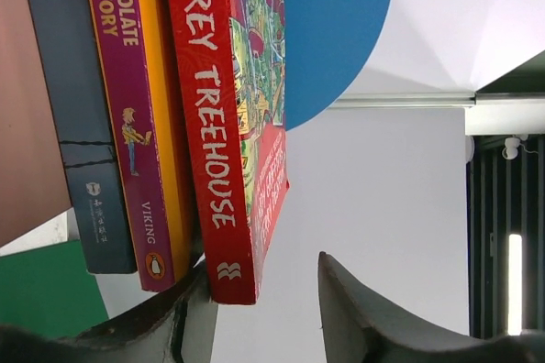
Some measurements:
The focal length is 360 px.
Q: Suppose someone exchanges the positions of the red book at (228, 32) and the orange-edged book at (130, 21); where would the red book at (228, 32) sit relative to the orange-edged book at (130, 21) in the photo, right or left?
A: Left
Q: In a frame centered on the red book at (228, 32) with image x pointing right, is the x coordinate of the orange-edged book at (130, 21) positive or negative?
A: Negative
